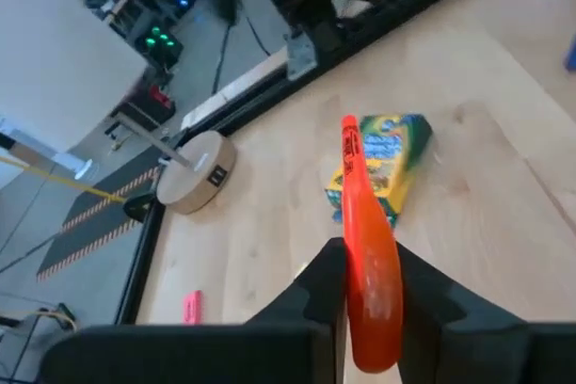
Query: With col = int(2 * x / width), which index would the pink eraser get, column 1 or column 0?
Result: column 0
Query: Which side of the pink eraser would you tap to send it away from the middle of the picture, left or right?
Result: right
